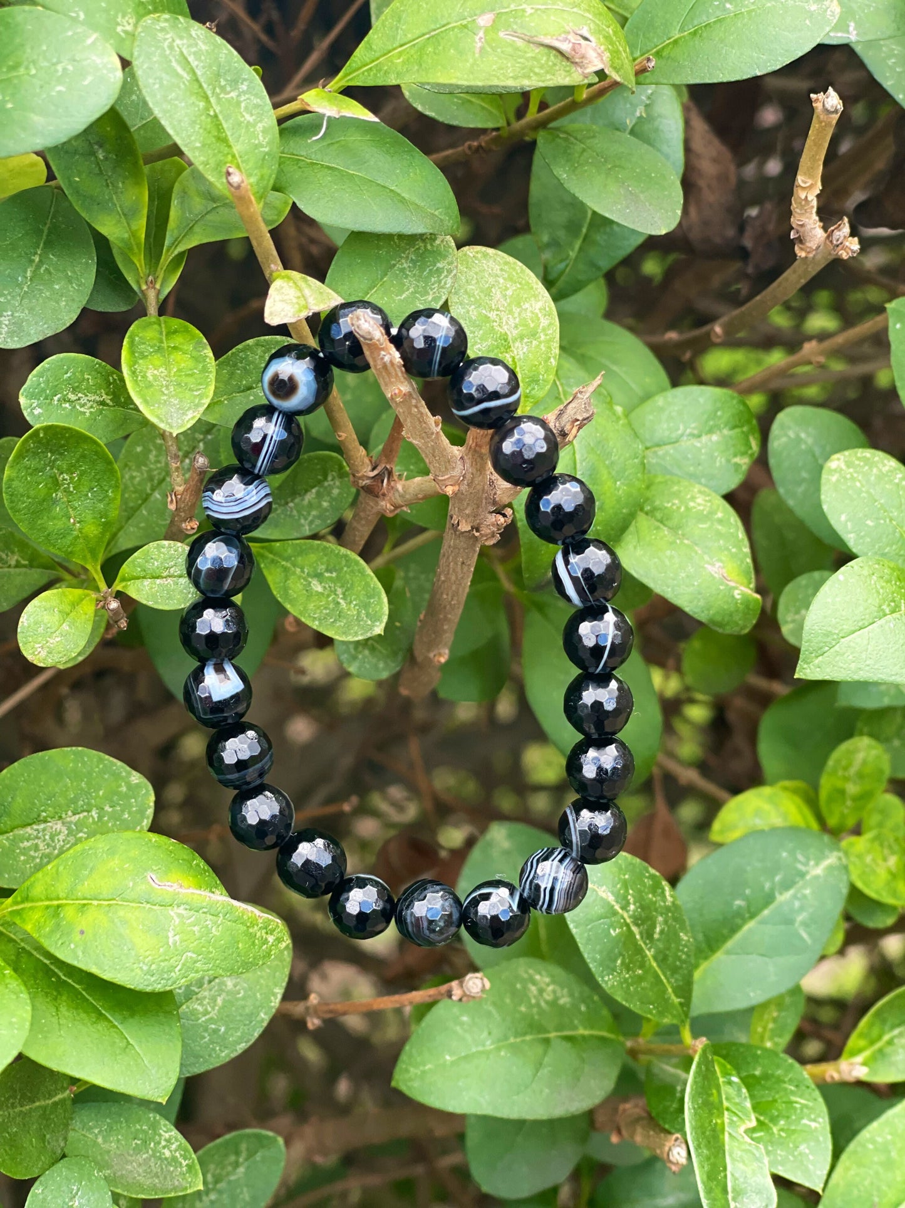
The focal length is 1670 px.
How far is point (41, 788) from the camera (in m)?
0.196
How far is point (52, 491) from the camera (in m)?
0.190
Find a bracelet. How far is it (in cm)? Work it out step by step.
Pixel: (580, 635)
Endpoints: (344, 302), (470, 935)
Size in the image = sqrt((470 - 344)**2 + (935 - 302)**2) = 645 px
Physical size ~ 7.8 cm
Distance = focal length * physical size / size in the image = 1670 * 7.8 / 645 = 20.2 cm
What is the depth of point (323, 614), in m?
0.200
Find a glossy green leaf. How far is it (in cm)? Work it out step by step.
Pixel: (514, 1047)
Endpoints: (396, 1067), (615, 1030)
Size in the image = sqrt((615 - 396)**2 + (1067 - 1030)**2) = 222 px
Physical size ~ 2.9 cm
Distance = focal length * physical size / size in the image = 1670 * 2.9 / 222 = 21.8 cm
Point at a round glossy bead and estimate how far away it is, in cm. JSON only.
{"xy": [484, 392], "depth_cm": 18.5}
